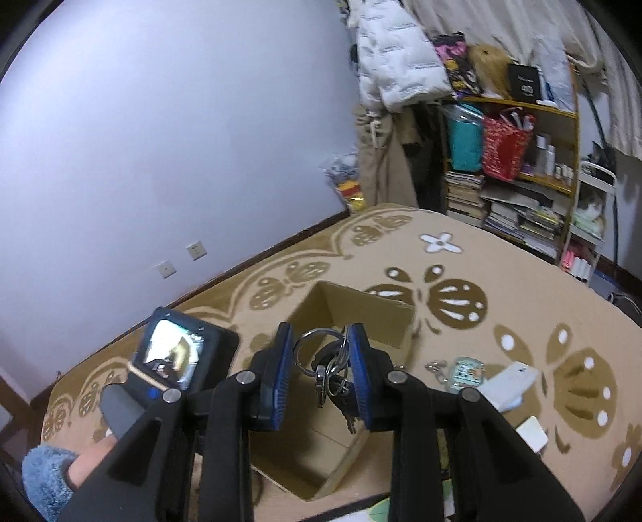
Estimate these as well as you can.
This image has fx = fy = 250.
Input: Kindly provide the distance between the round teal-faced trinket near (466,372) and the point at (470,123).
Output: 100.2 cm
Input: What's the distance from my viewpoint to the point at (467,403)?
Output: 6.1 cm
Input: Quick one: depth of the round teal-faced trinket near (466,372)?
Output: 26.7 cm
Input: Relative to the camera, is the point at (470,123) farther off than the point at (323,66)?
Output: nope
